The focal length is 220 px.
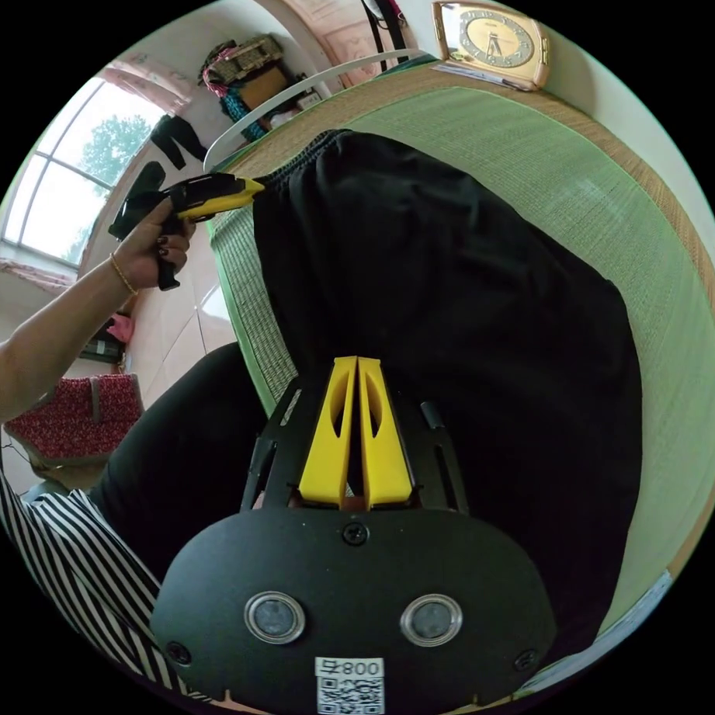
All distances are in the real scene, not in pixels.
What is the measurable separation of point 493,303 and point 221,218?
444mm

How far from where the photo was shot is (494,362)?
13.7 centimetres

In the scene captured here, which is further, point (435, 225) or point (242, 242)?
point (242, 242)

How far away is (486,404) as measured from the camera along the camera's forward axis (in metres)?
0.14

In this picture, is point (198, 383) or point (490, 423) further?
point (198, 383)

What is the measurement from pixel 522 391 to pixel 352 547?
14.7 centimetres

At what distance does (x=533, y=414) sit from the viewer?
12.3 centimetres

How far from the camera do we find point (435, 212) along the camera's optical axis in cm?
16.5

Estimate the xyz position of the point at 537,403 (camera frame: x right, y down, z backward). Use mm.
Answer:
(128, 31, -123)

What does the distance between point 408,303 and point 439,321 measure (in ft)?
0.09

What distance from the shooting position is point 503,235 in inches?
5.75

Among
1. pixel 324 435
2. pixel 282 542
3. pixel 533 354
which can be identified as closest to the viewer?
pixel 282 542

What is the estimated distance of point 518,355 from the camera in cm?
13.4

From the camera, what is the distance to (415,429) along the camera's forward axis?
3.12 inches

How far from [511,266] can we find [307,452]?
18.4 cm

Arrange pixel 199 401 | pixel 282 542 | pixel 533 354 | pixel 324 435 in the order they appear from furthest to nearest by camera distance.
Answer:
pixel 199 401
pixel 533 354
pixel 324 435
pixel 282 542

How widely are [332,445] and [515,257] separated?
0.619 ft

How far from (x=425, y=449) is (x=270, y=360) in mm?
178

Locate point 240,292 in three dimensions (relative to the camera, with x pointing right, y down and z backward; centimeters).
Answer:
(-14.9, -8.5, -24.9)

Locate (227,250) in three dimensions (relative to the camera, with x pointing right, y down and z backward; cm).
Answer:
(-20.1, -17.0, -28.5)

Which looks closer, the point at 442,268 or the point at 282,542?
the point at 282,542

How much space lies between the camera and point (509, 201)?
14.7cm

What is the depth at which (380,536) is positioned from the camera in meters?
0.04
